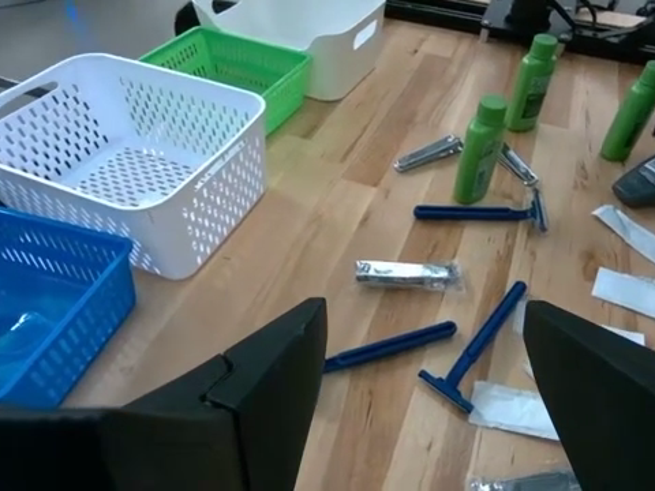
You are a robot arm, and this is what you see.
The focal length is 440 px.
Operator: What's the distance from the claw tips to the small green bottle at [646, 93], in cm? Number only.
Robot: 41.2
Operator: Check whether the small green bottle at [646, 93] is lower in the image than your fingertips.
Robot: no
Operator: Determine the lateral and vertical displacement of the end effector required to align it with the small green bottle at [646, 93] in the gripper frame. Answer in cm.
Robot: right: 23.0, up: 5.2
